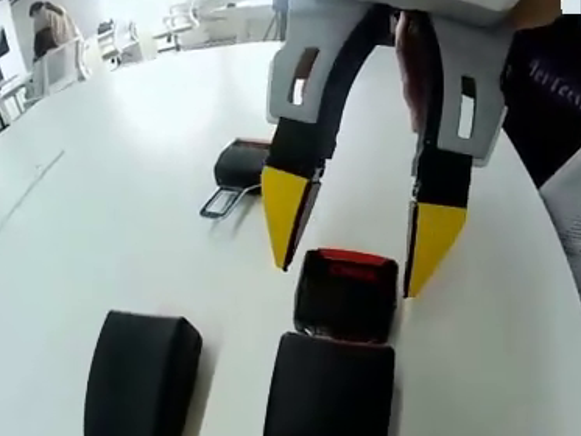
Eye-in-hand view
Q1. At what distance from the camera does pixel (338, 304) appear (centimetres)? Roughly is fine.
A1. It's roughly 15cm from the lens.

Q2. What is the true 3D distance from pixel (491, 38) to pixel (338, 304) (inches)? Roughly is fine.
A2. My estimate is 6in.

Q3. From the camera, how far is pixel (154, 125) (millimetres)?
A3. It's roughly 353mm from the lens.

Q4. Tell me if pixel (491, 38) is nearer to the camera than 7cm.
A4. nope

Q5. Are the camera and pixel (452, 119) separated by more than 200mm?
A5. nope

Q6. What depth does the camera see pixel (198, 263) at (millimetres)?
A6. The camera is 194mm from pixel (198, 263).

